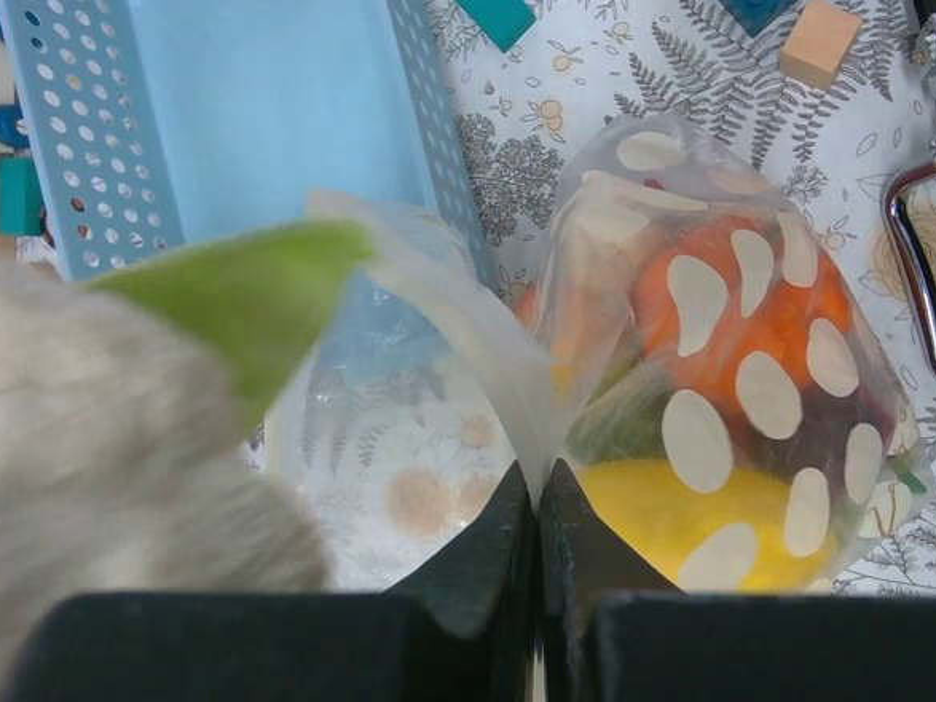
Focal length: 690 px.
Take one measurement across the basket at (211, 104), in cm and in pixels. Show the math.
True span ≈ 22.3 cm
Edge pixels: (32, 142), (458, 142)
Span in the image = 458 - 32 = 426 px
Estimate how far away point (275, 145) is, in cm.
40.6
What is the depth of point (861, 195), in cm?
32.3
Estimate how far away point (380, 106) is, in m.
0.385
